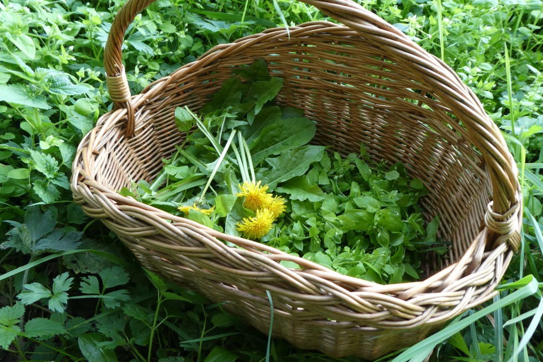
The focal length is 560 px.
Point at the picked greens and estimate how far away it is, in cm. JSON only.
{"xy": [290, 185], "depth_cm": 61.3}
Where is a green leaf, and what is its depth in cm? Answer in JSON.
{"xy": [281, 138], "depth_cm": 64.6}
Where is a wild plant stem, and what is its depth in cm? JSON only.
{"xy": [218, 163], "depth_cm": 59.4}
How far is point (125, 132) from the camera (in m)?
0.57
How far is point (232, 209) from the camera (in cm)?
54.7
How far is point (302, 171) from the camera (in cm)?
60.6
